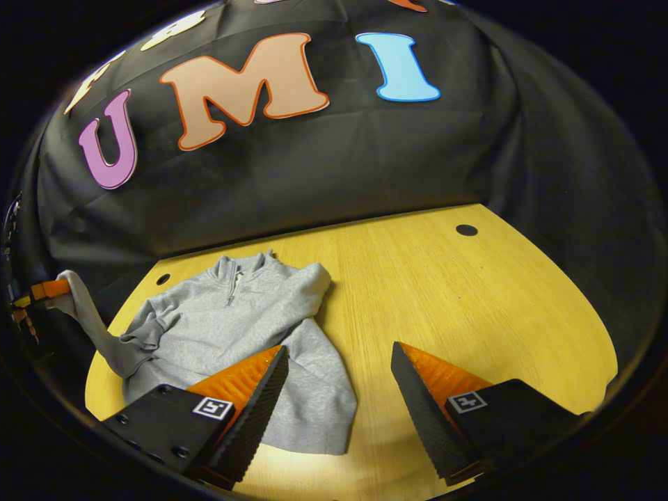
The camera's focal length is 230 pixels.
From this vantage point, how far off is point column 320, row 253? Roughly 498 mm.
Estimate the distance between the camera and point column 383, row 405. Roughly 195 mm.
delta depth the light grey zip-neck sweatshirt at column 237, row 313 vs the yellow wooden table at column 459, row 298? Roughly 57 mm.
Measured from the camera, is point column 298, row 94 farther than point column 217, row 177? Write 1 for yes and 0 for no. 0
